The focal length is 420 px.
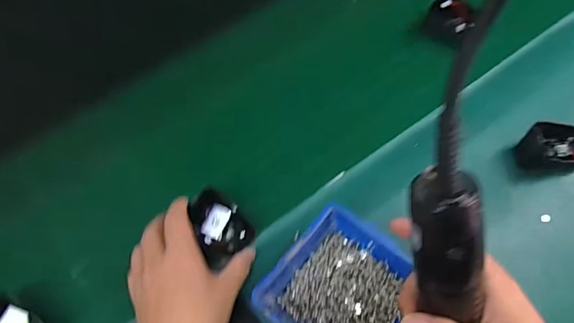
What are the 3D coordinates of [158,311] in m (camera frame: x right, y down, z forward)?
(-0.100, 0.117, 0.325)

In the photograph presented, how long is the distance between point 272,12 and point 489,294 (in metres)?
0.571

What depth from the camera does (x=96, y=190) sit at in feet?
1.586

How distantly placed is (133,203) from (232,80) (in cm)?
24.8

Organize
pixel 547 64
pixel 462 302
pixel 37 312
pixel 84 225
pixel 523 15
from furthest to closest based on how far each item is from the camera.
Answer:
pixel 523 15 > pixel 547 64 > pixel 84 225 > pixel 37 312 > pixel 462 302

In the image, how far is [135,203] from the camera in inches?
20.42

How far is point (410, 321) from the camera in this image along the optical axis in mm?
243

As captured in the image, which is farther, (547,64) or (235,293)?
(547,64)

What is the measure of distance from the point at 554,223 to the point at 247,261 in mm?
309

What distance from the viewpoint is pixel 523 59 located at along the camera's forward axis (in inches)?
19.69

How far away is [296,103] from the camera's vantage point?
708mm

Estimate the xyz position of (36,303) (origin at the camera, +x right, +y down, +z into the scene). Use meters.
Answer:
(-0.241, 0.138, 0.411)

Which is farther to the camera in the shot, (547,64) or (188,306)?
(547,64)

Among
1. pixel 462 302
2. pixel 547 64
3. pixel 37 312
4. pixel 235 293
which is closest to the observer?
pixel 462 302

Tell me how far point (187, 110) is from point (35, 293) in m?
0.299

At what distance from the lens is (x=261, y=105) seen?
26.85 inches

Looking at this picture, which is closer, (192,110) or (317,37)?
(192,110)

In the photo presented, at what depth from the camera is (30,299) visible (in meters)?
0.412

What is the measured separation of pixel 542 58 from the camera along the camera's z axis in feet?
1.634

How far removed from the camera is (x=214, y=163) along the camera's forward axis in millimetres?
620

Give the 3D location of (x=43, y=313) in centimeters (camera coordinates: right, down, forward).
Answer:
(-23.1, 14.5, 40.5)

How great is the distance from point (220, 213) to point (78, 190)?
0.166 metres

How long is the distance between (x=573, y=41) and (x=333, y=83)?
34.9cm
